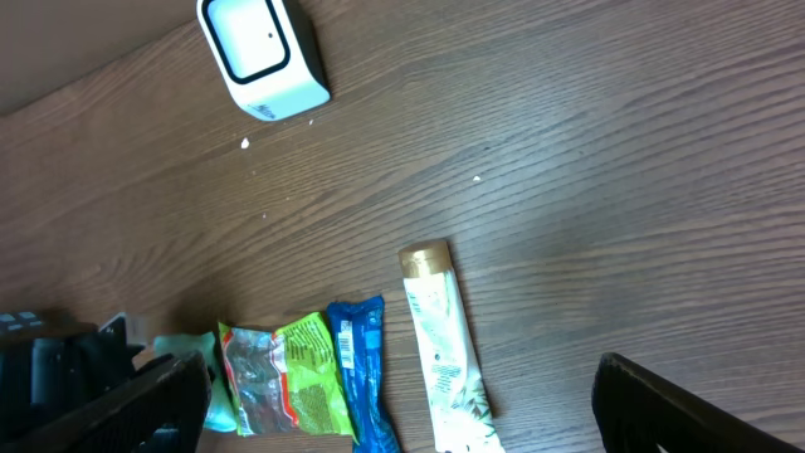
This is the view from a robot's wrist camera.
Input: Which of the white tube or the packet seen at x=281, y=363 would come nearer the other if slid rightward in the camera's view?
Output: The packet
Input: Suppose the robot spins its wrist half a turn around the camera's viewing axis. Would the packet seen at x=281, y=363 then appear right or left of the white tube?
Output: Right
